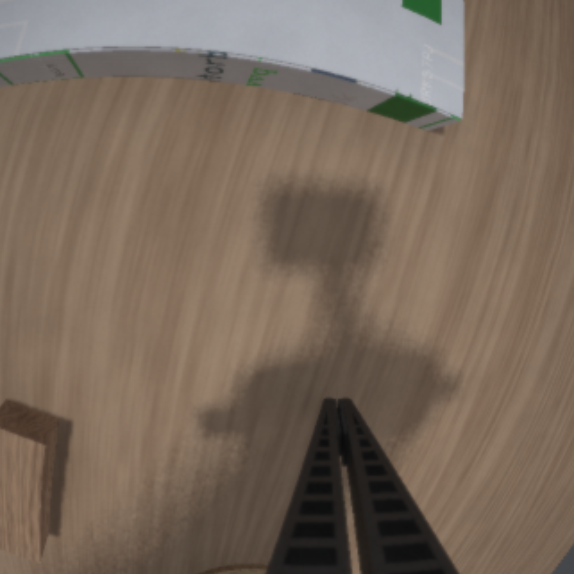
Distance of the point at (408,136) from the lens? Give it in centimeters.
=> 14.9 cm.
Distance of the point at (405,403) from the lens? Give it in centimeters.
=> 17.1 cm.
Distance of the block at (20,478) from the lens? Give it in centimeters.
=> 10.4 cm.
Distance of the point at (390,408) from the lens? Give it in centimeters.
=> 16.9 cm.
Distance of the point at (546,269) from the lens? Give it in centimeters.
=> 18.6 cm.
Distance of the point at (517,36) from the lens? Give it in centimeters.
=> 15.6 cm.
